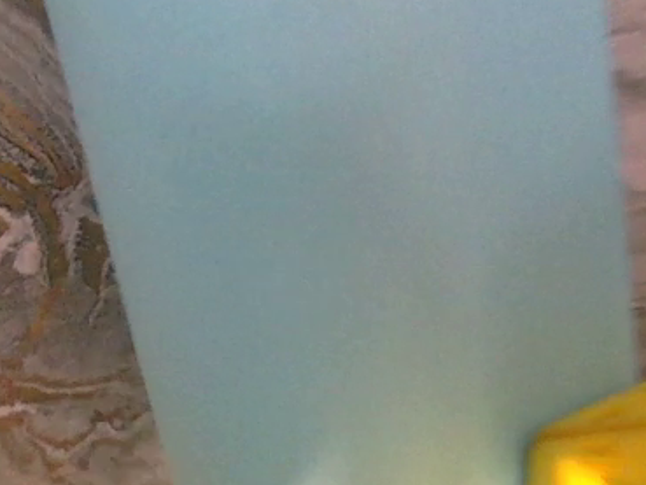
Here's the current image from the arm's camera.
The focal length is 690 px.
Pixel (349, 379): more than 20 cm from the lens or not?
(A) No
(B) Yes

(A)

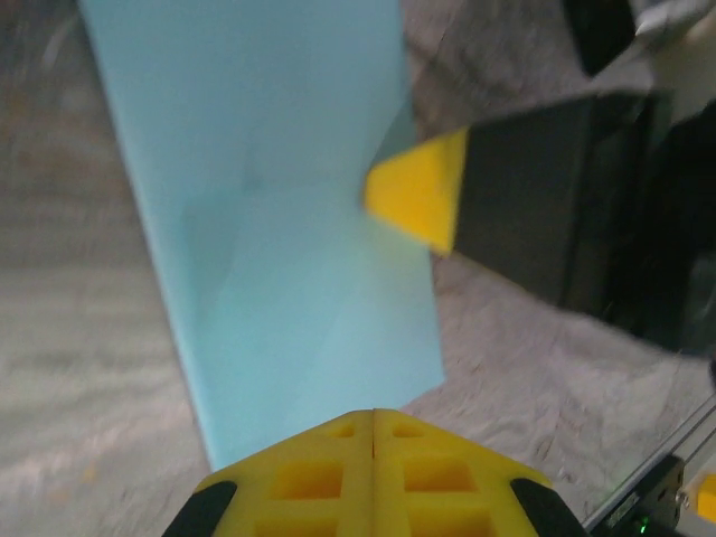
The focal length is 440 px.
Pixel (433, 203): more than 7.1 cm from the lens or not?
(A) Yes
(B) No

(A)

